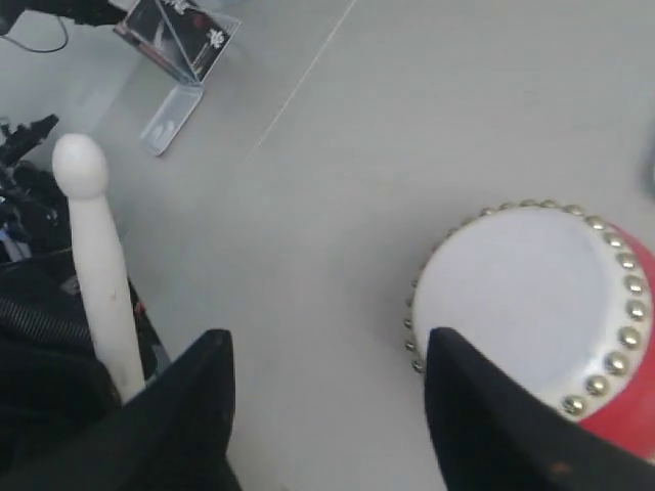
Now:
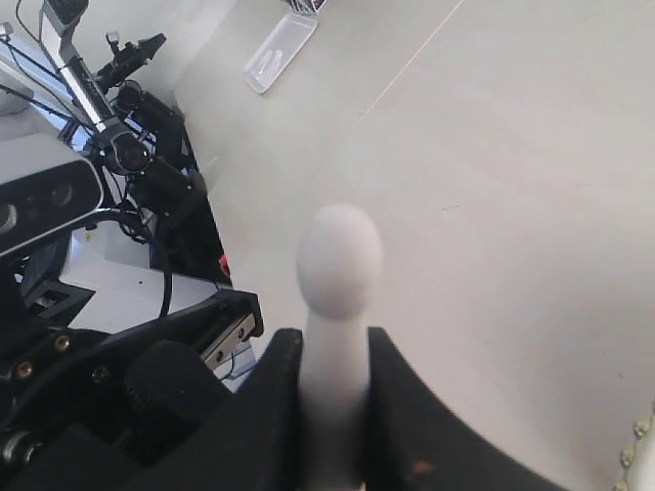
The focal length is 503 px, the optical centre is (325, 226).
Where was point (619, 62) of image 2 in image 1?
[420, 88]
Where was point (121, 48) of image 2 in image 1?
[12, 131]
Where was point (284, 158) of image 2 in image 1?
[184, 204]
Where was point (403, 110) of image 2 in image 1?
[280, 147]
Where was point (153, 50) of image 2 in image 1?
[46, 130]
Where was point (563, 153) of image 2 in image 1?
[391, 155]
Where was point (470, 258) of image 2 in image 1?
[337, 242]
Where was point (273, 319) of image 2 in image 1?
[188, 336]
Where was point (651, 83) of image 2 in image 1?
[439, 98]
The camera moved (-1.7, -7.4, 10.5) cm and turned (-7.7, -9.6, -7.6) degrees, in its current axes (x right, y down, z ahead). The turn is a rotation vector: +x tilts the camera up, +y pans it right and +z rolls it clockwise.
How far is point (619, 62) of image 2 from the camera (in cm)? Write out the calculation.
Match in image 1: (420, 88)
Lens distortion: small
Without the rotation = (420, 88) rotated by (7.7, 9.6, 7.6) degrees = (542, 24)
Disparity in x = 542 - 619 = -77 px
Pixels from centre = 542 - 325 = 217 px
Depth = (focal length * move right - pixels from centre * move ahead) / disparity = (503 * (-1.7) - 217 * 10.5) / (-77) = (-855.1 - 2278.5) / (-77) = -3133.6 / (-77) = 40.7 cm
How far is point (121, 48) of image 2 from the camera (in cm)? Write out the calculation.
Match in image 1: (12, 131)
Lens distortion: small
Without the rotation = (12, 131) rotated by (7.7, 9.6, 7.6) degrees = (128, 36)
Disparity in y = 36 - 48 = -12 px
Pixels from centre = 36 - 226 = -190 px
Depth = (focal length * move down - pixels from centre * move ahead) / disparity = (503 * (-7.4) - (-190) * 10.5) / (-12) = (-3722.2 - (-1995)) / (-12) = -1727.2 / (-12) = 143.9 cm
